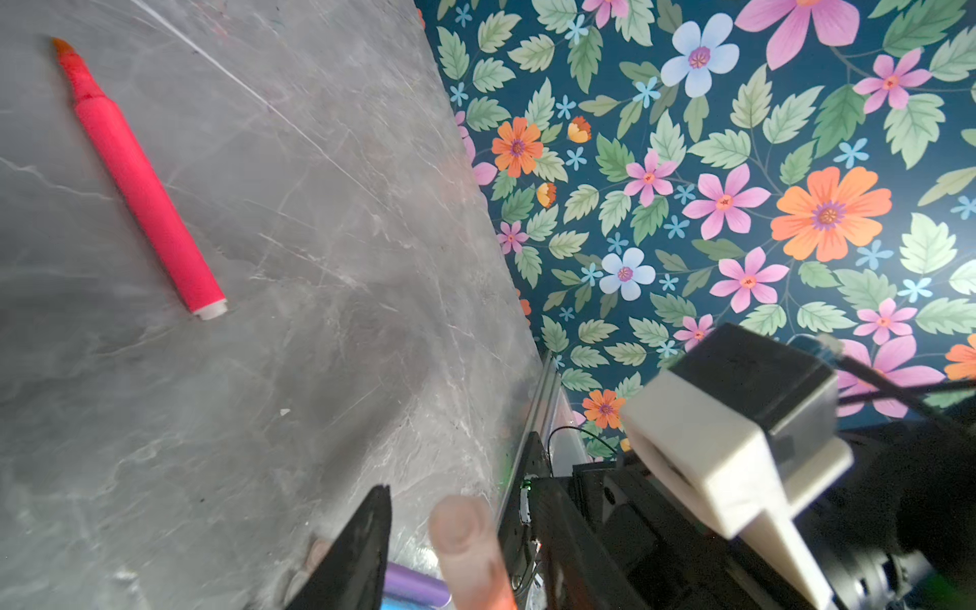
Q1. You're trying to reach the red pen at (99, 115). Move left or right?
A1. left

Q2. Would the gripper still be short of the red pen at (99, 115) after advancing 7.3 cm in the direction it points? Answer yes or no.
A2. yes

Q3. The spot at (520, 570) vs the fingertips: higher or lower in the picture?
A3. lower

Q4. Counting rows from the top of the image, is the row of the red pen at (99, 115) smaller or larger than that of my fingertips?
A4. smaller

